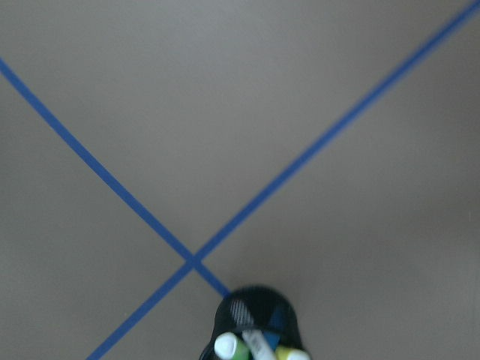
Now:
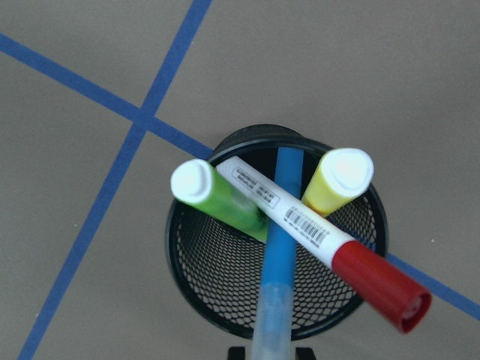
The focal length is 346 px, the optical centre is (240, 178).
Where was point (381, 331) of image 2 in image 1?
out of view
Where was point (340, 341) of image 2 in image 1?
out of view
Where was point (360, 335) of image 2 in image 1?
out of view
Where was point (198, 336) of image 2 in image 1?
out of view
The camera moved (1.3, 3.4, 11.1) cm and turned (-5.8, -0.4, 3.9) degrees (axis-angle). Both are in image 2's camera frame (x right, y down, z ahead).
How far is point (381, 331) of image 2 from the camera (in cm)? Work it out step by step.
In image 1: out of view, so can't triangulate
Estimated depth ≈ 25.3 cm
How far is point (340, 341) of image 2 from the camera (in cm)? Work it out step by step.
In image 1: out of view, so can't triangulate
Estimated depth ≈ 25.5 cm
